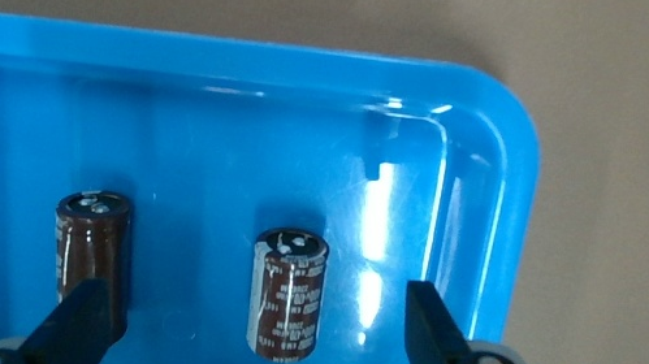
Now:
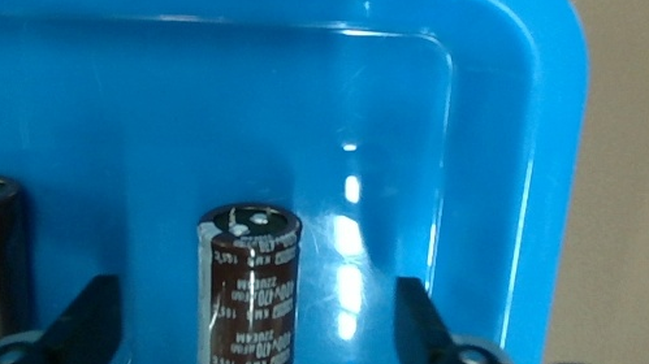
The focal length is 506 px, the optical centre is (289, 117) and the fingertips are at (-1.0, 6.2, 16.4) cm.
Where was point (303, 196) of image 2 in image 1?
[331, 226]
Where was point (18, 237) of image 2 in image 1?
[128, 239]
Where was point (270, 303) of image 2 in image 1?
[302, 303]
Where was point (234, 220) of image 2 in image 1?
[281, 241]
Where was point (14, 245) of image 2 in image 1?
[125, 245]
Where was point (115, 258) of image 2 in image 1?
[193, 259]
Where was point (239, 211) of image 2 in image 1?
[285, 234]
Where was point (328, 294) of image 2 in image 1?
[344, 300]
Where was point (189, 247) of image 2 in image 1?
[247, 257]
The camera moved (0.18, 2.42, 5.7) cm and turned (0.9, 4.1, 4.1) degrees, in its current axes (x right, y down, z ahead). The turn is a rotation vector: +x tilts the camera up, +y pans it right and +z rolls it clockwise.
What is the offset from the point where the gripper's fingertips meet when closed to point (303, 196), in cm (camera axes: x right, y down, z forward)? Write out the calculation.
Match in image 1: (331, 226)
Lens distortion: small
Corrected for the turn = (331, 226) rotated by (-0.9, -4.1, -4.1) degrees = (303, 232)
Parallax in y = 232 - 196 = 36 px
Pixels from centre = 232 - 117 = 115 px
Depth = (focal length · move down - pixels from centre · move ahead) / parallax = (506 · 2.42 - 115 · 5.7) / 36 = (1224.52 - 655.5) / 36 = 569.02 / 36 = 15.8 cm
Right of the camera = (x - centre x) · depth / focal length = (303 - 289) · 15.8 / 506 = 0.4 cm
Down from the camera = (y - centre y) · depth / focal length = (196 - 117) · 15.8 / 506 = 2.5 cm
Offset = (right, down, depth) - fingertips = (0.4, 2.5, 15.8) - (-1.0, 6.2, 16.4) = (1.4, -3.7, -0.6) cm
Would the fingertips close on that exact spot? no
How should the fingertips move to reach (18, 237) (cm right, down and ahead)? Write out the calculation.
Match in image 1: (128, 239)
Lens distortion: small
Corrected for the turn = (128, 239) rotated by (-0.9, -4.1, -4.1) degrees = (96, 264)
Parallax in x = 96 - 18 = 78 px
Pixels from centre = 96 - 289 = -193 px
Depth = (focal length · move right - pixels from centre · move ahead) / parallax = (506 · 0.18 - (-193) · 5.7) / 78 = (91.08 - (-1100.1)) / 78 = 1191.18 / 78 = 15.3 cm
Right of the camera = (x - centre x) · depth / focal length = (18 - 289) · 15.3 / 506 = -8.2 cm
Down from the camera = (y - centre y) · depth / focal length = (237 - 117) · 15.3 / 506 = 3.6 cm
Offset = (right, down, depth) - fingertips = (-8.2, 3.6, 15.3) - (-1.0, 6.2, 16.4) = (-7.2, -2.6, -1.1) cm
Would the fingertips close on that exact spot? no
